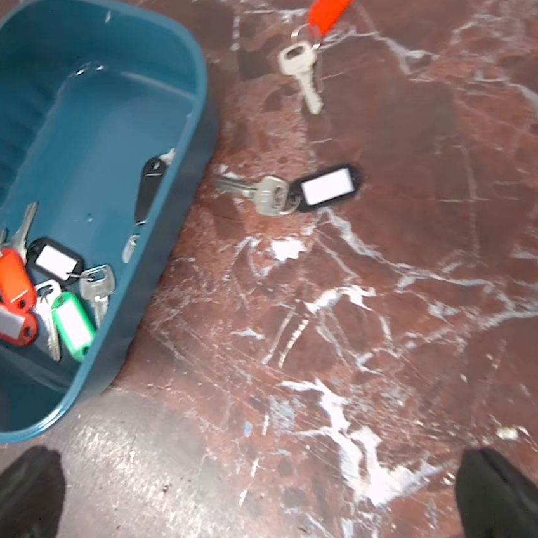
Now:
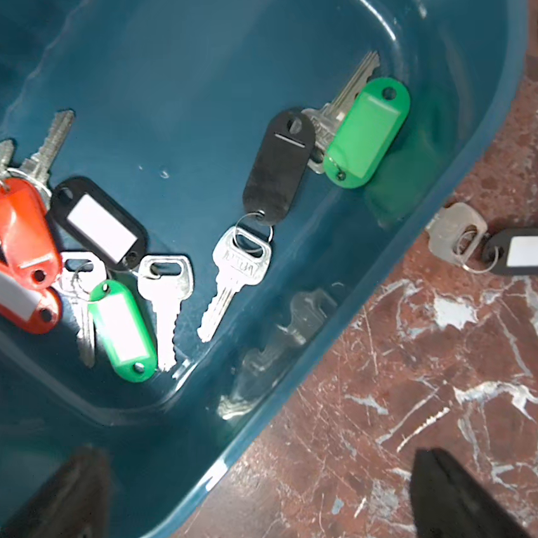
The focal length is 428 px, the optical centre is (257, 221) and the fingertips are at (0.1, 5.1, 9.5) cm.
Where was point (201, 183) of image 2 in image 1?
[109, 216]
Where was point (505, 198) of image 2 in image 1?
[295, 165]
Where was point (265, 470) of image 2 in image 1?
[188, 411]
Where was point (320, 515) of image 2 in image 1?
[237, 441]
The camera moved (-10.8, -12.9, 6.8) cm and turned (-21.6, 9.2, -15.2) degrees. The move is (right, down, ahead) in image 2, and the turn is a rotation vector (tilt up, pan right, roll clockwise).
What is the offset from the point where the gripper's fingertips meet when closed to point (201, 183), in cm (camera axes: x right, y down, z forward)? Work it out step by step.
In image 1: (109, 216)
Lens distortion: small
With the camera's turn undone = (109, 216) rotated by (21.6, -9.2, 15.2) degrees = (38, -18)
Shift in y = -18 - 183 = -201 px
Pixels from centre = -18 - 221 = -239 px
Depth = (focal length * move down - pixels from centre * move ahead) / shift = (428 * (-12.9) - (-239) * 6.8) / (-201) = (-5521.2 - (-1625.2)) / (-201) = -3896 / (-201) = 19.4 cm
Right of the camera = (x - centre x) * depth / focal length = (201 - 257) * 19.4 / 428 = -2.5 cm
Down from the camera = (y - centre y) * depth / focal length = (183 - 221) * 19.4 / 428 = -1.7 cm
Offset = (right, down, depth) - fingertips = (-2.5, -1.7, 19.4) - (0.1, 5.1, 9.5) = (-2.6, -6.8, 9.9) cm
Between the fingers? no
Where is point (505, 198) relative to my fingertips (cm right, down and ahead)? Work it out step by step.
In image 1: (295, 165)
Lens distortion: small
With the camera's turn undone = (295, 165) rotated by (21.6, -9.2, 15.2) degrees = (265, -10)
Shift in x = 265 - 505 = -240 px
Pixels from centre = 265 - 257 = 8 px
Depth = (focal length * move right - pixels from centre * move ahead) / shift = (428 * (-10.8) - 8 * 6.8) / (-240) = (-4622.4 - 54.4) / (-240) = -4676.8 / (-240) = 19.5 cm
Right of the camera = (x - centre x) * depth / focal length = (505 - 257) * 19.5 / 428 = 11.3 cm
Down from the camera = (y - centre y) * depth / focal length = (198 - 221) * 19.5 / 428 = -1.0 cm
Offset = (right, down, depth) - fingertips = (11.3, -1.0, 19.5) - (0.1, 5.1, 9.5) = (11.2, -6.1, 10.0) cm
Between the fingers? no
